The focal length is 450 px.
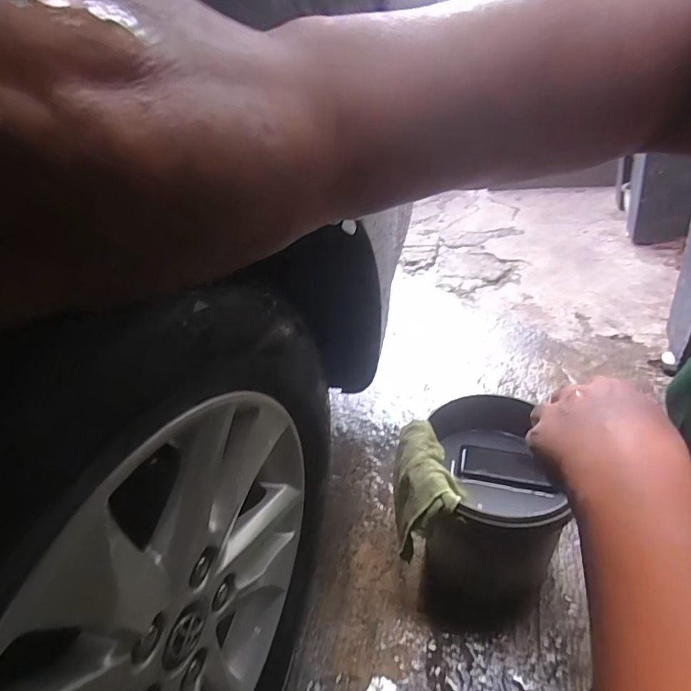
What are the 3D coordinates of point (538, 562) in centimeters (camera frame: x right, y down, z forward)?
(27.0, 30.4, 63.0)

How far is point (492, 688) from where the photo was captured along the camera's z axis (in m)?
0.60

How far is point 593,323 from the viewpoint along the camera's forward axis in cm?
133.5

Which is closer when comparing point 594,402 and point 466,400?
point 594,402

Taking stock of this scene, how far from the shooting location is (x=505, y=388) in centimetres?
106.9

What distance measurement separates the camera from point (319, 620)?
68.2 cm

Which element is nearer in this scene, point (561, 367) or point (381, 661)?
point (381, 661)

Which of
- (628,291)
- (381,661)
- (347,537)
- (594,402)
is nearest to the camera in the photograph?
(594,402)

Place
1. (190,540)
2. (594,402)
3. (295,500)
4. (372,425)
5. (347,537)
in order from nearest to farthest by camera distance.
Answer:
(594,402) → (190,540) → (295,500) → (347,537) → (372,425)

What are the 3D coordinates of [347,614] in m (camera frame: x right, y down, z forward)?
(0.003, 0.411, 0.688)

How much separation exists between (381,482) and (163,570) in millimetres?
566

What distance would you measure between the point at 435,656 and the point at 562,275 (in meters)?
1.41

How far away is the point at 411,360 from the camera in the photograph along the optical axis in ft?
3.83

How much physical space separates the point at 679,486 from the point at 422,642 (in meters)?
0.54

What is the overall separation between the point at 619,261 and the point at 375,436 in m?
1.37

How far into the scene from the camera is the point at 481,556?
24.15 inches

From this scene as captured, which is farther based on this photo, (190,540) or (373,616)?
(373,616)

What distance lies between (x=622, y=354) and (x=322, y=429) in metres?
0.94

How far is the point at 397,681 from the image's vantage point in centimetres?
61.5

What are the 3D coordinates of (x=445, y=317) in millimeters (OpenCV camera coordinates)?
(294, -83, 1324)

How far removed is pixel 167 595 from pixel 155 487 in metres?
0.09

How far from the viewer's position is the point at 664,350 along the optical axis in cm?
120.4

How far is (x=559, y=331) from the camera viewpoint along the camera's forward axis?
1300mm
